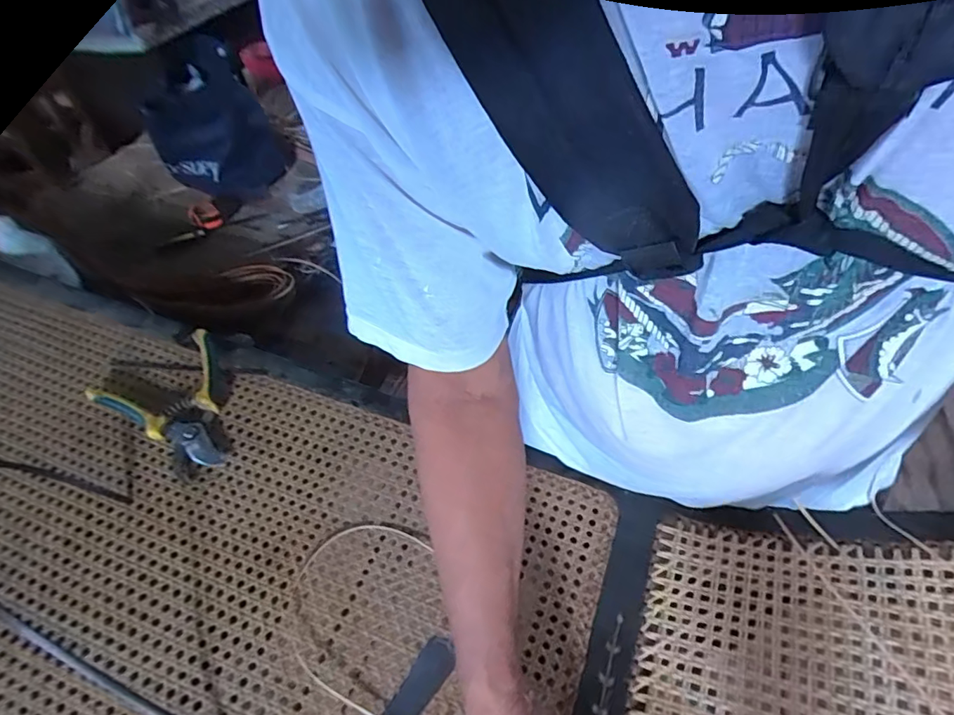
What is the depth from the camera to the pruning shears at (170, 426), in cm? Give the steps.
Opposite edges: (87, 398), (208, 332)
Actual span across the line of sight ~ 15.1 cm
Apparent span = sqrt((208 - 87)**2 + (398 - 332)**2) = 138 px
Focal length ~ 540 px
Distance from the camera = focal length * actual span / apparent span = 540 * 15.1 / 138 = 59.1 cm
